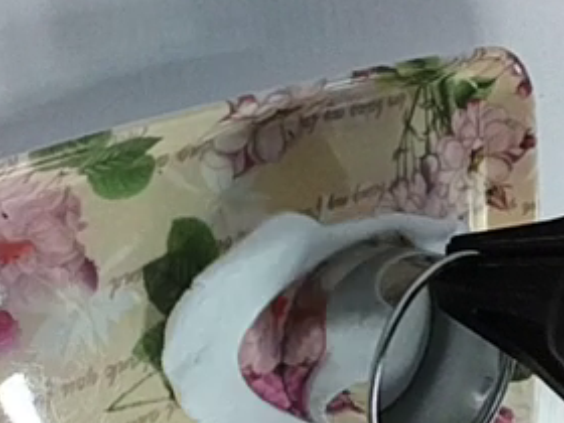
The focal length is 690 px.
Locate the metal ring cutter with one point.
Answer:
(442, 379)

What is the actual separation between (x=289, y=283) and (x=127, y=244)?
4.4 centimetres

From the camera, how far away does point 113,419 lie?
0.147 meters

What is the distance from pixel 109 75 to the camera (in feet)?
0.457

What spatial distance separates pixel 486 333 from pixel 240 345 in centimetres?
6.8

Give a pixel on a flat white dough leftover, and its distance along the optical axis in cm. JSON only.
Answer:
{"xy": [226, 333], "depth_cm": 15.8}

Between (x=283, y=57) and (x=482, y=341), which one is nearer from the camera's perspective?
(x=283, y=57)

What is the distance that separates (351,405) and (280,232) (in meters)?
0.051

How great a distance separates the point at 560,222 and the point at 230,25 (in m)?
0.095

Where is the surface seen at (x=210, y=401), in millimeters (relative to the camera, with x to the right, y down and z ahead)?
(-17, 45, 158)

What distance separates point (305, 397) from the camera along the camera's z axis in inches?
7.01

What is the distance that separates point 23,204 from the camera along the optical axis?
0.129 metres

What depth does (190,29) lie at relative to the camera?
14.9 cm

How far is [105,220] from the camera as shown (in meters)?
0.141

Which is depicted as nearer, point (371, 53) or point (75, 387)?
point (75, 387)

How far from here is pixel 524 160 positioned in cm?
21.4

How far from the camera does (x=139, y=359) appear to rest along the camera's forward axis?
0.149m

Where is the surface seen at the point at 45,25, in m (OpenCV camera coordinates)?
(-0.048, -0.037, 0.128)

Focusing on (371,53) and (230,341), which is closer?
(230,341)
